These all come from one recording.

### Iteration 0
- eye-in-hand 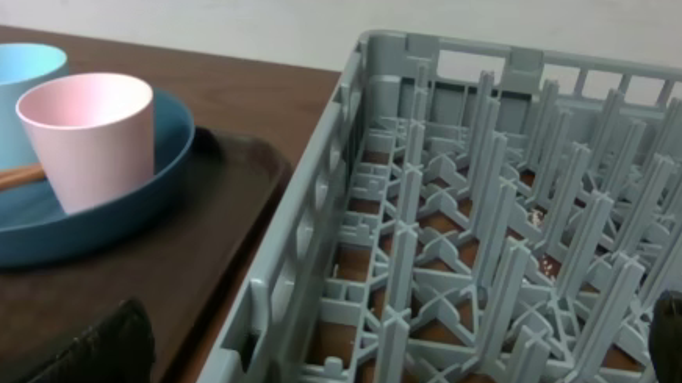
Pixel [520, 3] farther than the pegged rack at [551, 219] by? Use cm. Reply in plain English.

Along the optical axis, pixel [520, 3] is offset behind the pegged rack at [551, 219] by 17.6 centimetres.


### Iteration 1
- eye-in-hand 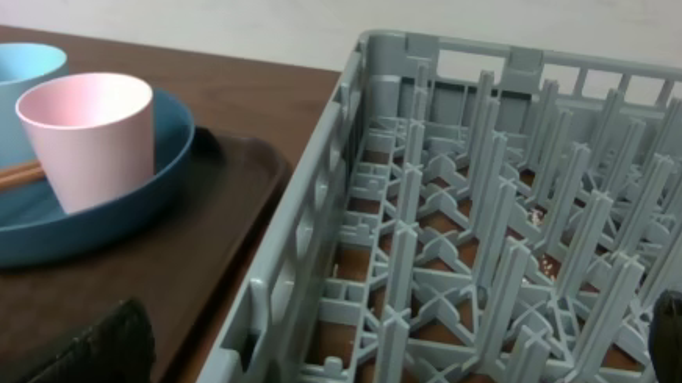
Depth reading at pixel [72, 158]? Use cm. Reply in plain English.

The distance from the camera to pixel [72, 158] comes out to 31.5 centimetres.

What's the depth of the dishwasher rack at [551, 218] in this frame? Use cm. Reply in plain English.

The camera is separated from the dishwasher rack at [551, 218] by 34.1 centimetres.

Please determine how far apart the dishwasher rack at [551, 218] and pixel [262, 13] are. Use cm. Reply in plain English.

The actual distance between the dishwasher rack at [551, 218] and pixel [262, 13] is close to 40.9 centimetres.


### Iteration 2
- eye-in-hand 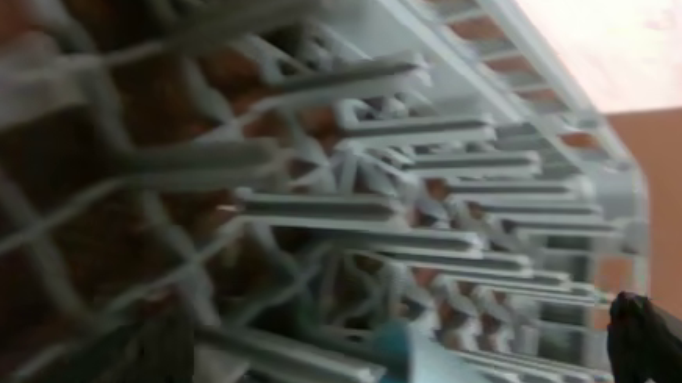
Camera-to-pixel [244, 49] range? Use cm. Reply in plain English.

Pixel [244, 49] appears at a camera distance of 21.9 centimetres.

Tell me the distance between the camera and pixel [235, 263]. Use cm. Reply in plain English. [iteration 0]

The distance from the camera to pixel [235, 263] comes out to 34.4 centimetres.

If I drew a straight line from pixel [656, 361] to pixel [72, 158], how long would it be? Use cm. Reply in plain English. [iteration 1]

Going straight from pixel [656, 361] to pixel [72, 158] covers 31.6 centimetres.

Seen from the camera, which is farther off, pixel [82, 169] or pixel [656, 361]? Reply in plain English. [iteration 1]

For pixel [82, 169] versus pixel [656, 361], the deeper object is pixel [82, 169].

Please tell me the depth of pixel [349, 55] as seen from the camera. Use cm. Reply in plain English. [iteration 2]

Looking through the camera, pixel [349, 55] is about 26.1 centimetres away.

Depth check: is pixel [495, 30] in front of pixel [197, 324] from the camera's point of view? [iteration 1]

no

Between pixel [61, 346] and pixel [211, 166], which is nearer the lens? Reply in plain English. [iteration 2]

Comparing how far pixel [211, 166] and pixel [61, 346] are from the camera, the nearer is pixel [211, 166].

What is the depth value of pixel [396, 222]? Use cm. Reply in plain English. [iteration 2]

Looking through the camera, pixel [396, 222] is about 17.0 centimetres away.

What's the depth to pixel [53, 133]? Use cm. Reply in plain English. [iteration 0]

Pixel [53, 133] sits 30.3 centimetres from the camera.

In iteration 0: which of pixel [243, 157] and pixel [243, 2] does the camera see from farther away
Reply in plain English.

Of pixel [243, 157] and pixel [243, 2], the one farther from the camera is pixel [243, 2].

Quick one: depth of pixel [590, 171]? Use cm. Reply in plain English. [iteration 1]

Pixel [590, 171] lies at roughly 40.5 centimetres from the camera.

